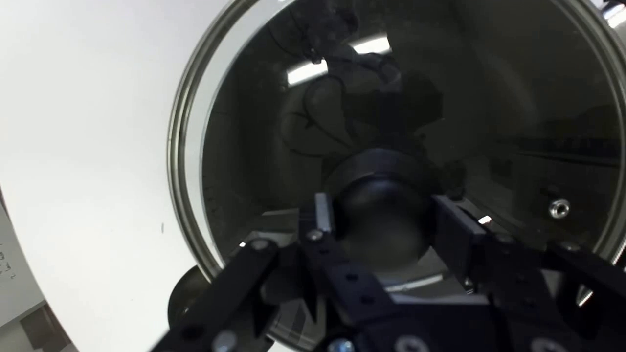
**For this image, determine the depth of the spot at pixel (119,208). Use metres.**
That's 0.389 m.

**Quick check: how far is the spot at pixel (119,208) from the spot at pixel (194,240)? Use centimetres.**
Roughly 20.6 cm.

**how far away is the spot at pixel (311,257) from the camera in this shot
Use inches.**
It's roughly 4.5 in from the lens.

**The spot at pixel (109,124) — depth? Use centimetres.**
Its depth is about 36.2 cm.

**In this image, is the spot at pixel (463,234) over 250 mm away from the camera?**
no

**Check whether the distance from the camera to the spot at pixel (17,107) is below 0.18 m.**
no

